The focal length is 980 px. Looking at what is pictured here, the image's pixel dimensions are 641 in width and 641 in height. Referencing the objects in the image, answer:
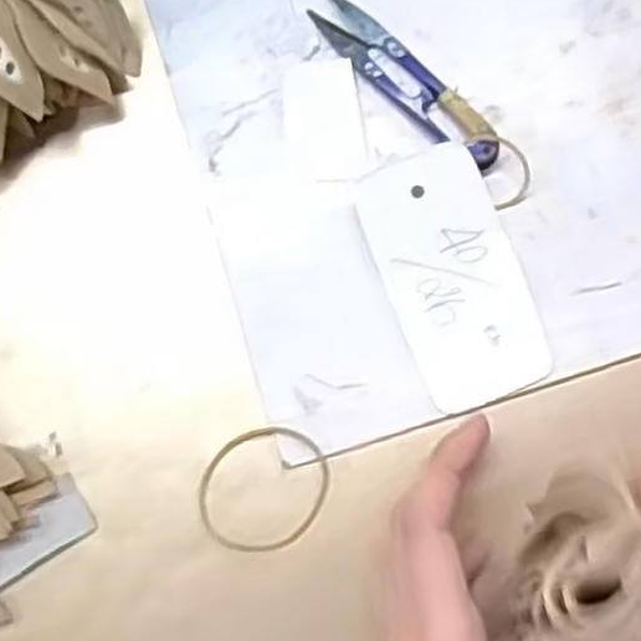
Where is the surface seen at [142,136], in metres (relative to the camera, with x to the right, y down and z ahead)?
(-0.076, -0.079, 0.420)

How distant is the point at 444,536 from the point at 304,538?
0.084 metres

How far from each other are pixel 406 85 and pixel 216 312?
0.123 m

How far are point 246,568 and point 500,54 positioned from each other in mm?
236

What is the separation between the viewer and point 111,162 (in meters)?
0.419

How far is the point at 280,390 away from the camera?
1.303 feet

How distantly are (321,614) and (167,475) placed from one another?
0.081 metres

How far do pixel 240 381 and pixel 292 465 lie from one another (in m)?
0.039

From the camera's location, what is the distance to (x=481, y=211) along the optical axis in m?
0.397

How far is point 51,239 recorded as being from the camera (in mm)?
416

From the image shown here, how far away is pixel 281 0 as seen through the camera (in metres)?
0.418

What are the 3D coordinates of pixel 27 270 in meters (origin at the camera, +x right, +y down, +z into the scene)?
(-0.121, -0.021, 0.414)

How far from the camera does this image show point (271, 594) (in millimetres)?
387

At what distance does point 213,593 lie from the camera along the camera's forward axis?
0.388 m

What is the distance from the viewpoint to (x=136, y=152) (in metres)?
0.418

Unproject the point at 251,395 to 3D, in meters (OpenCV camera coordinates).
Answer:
(-0.027, 0.030, 0.399)

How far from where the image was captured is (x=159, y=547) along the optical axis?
39.2 cm

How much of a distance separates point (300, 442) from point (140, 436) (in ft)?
0.210
